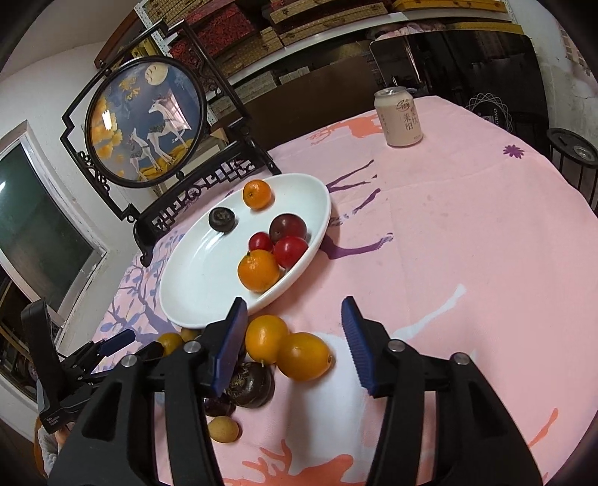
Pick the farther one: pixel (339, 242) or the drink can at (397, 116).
The drink can at (397, 116) is further.
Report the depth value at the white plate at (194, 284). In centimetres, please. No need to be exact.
It's 29 cm away.
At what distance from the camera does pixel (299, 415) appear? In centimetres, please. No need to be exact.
Looks like 13 cm.
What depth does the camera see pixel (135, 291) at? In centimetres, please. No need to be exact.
41 cm or so.
